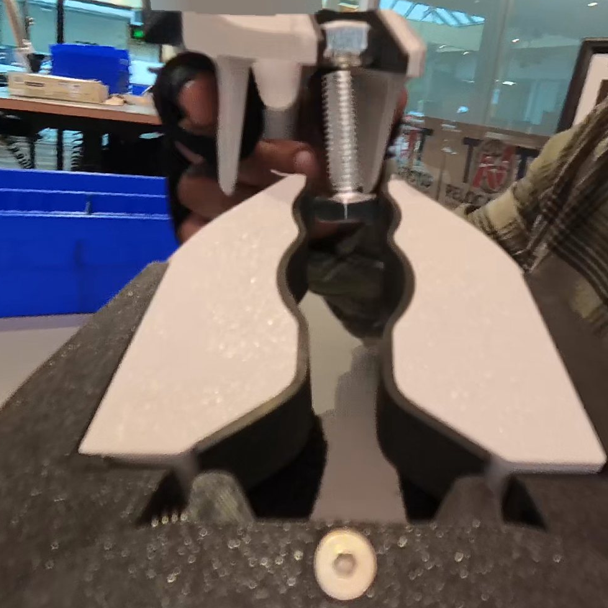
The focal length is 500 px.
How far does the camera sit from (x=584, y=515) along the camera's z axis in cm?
6.0

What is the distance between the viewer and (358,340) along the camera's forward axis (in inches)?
20.38

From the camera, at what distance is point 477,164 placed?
9.732 feet

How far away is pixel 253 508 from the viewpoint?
318 millimetres

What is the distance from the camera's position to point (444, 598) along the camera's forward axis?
0.052 m

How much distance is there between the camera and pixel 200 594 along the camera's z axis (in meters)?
0.054

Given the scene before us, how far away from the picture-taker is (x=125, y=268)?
504 mm

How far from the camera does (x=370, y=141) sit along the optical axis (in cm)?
15.5

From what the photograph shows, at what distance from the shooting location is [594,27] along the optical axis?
2.644 metres
